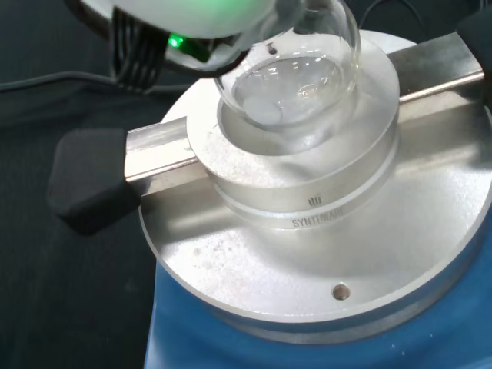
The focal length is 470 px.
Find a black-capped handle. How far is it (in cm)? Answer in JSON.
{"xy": [91, 195], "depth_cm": 17.4}
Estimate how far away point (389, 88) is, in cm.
15.9
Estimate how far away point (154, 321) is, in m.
0.201
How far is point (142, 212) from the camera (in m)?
0.192
